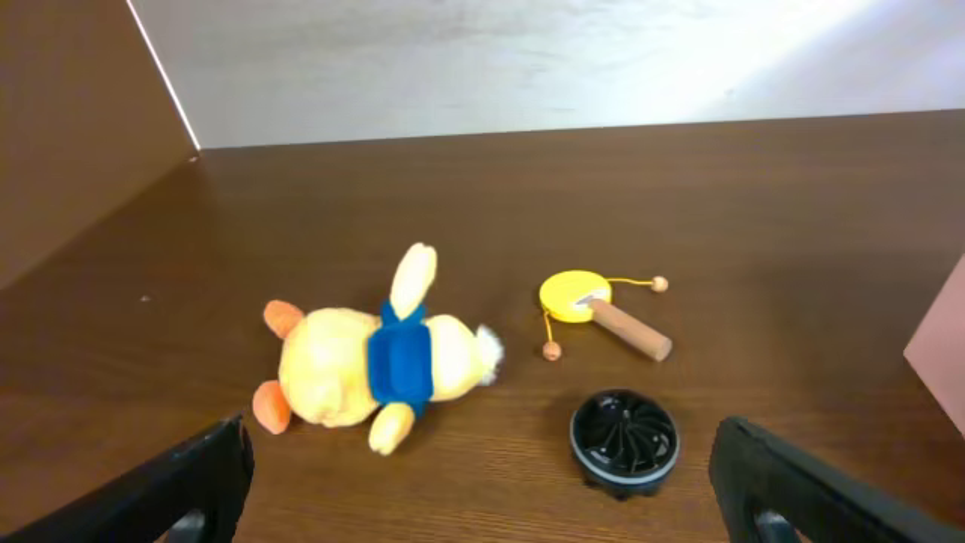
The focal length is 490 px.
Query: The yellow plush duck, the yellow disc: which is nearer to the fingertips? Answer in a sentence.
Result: The closer one is the yellow plush duck.
